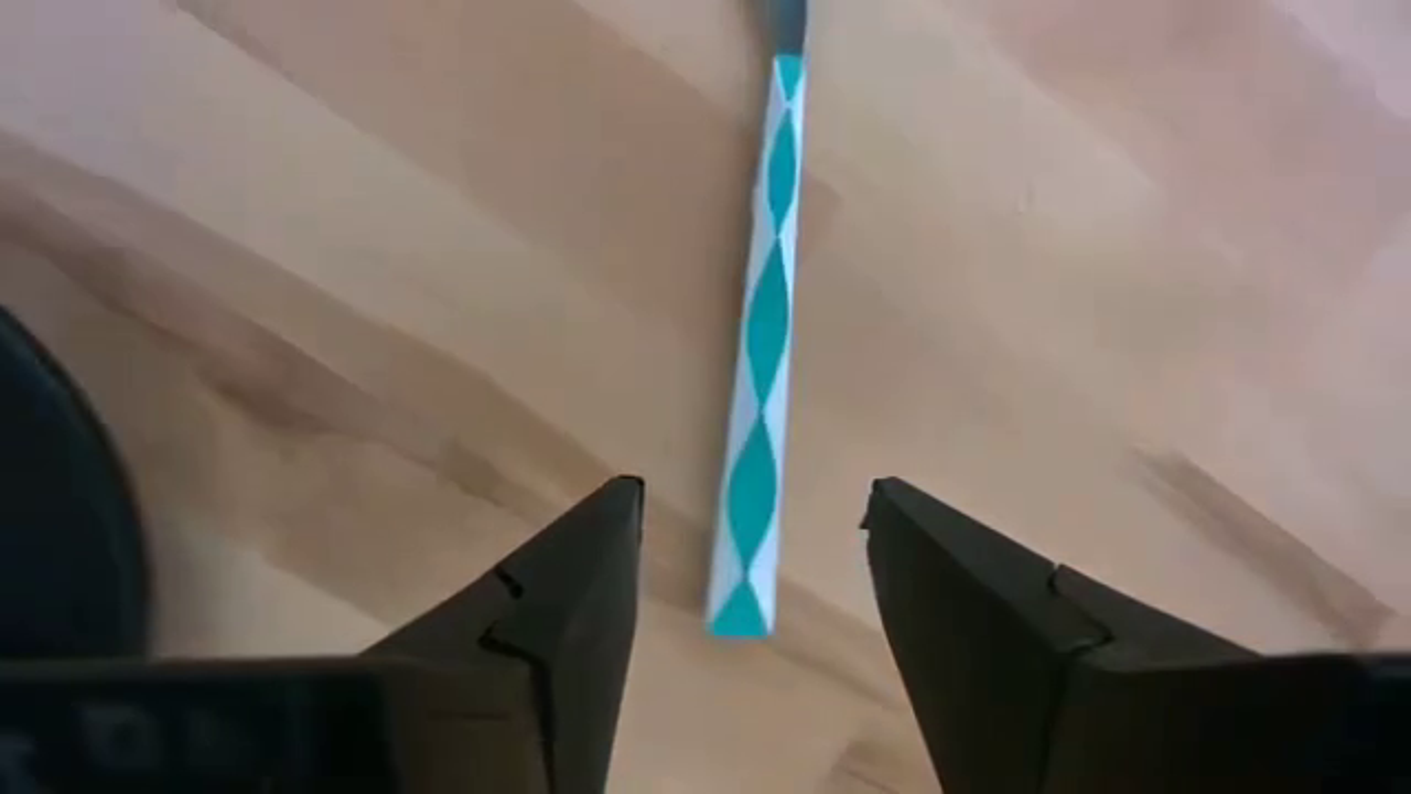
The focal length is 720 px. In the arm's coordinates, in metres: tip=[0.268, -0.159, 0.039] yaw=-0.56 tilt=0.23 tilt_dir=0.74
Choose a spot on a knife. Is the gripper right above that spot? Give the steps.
Knife: at (759, 351)
Going straight down, the gripper lands at: (736, 456)
Error right in the picture ≈ 0.005 m
Error up in the picture ≈ 0.022 m
Picture right, in the arm's axes = (cos(yaw), sin(yaw)) = (cos(-0.56), sin(-0.56)) = (0.847, -0.531)
Picture up, in the arm's axes = (-sin(yaw), cos(yaw)) = (0.531, 0.847)
Move = error right × picture right + error up × picture up = 0.005 × (0.847, -0.531) + 0.022 × (0.531, 0.847) = (0.016, 0.016) m
New position = tip + move = (0.268, -0.159) + (0.016, 0.016) = (0.284, -0.143) m
Distance to move = √(0.016² + 0.016²) = 0.023 m
Lined up (within 0.02 m)? 0.023 ≥ 0.02, so no
